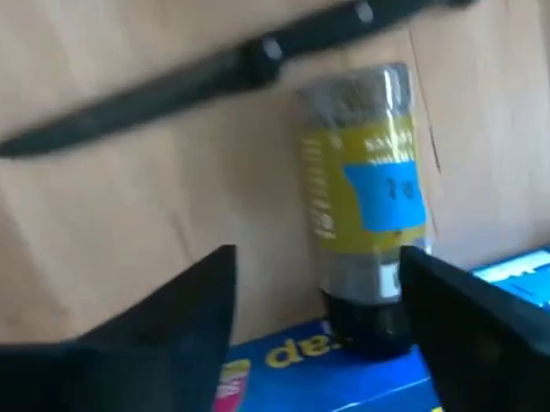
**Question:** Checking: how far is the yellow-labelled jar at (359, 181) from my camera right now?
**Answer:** approximately 5.6 inches

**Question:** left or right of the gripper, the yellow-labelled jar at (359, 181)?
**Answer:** right

